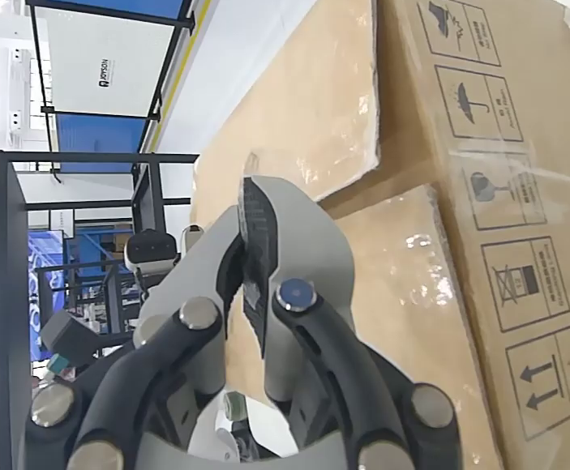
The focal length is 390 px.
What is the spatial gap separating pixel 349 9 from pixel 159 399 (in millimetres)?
176

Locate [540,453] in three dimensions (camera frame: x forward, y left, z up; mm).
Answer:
(151, -92, -80)

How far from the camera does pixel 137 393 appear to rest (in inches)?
2.73

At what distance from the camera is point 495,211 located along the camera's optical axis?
163mm

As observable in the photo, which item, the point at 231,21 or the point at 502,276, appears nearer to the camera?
the point at 502,276

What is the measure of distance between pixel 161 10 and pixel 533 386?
3094 mm

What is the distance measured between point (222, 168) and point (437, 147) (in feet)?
0.743

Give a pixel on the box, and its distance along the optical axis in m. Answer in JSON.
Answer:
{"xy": [482, 148], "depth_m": 0.167}

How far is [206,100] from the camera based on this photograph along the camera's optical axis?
8.681ft

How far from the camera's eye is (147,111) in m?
3.527

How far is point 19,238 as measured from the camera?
87.1 centimetres

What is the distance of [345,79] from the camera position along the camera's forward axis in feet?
0.569

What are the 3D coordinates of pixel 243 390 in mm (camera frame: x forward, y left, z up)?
(346, 36, -135)

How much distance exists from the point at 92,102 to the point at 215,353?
149.63 inches

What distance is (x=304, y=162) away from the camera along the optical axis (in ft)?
0.677

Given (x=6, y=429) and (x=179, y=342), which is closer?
(x=179, y=342)

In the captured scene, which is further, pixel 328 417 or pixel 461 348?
pixel 461 348

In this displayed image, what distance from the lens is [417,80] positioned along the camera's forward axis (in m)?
0.158
